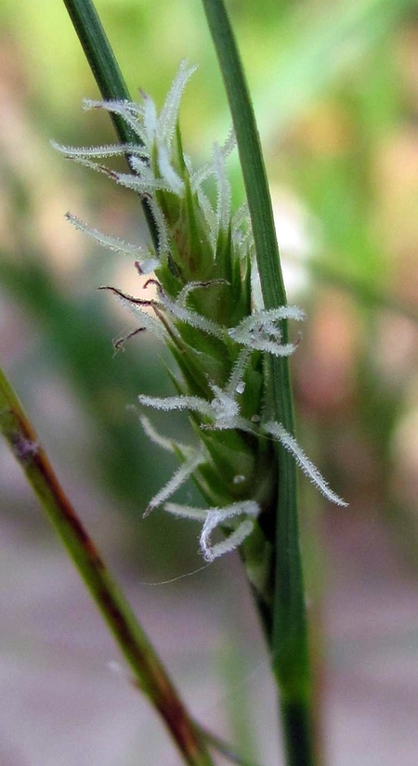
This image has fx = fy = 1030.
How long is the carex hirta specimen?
Approx. 2.1 centimeters
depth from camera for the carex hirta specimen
Approx. 4.1 centimeters
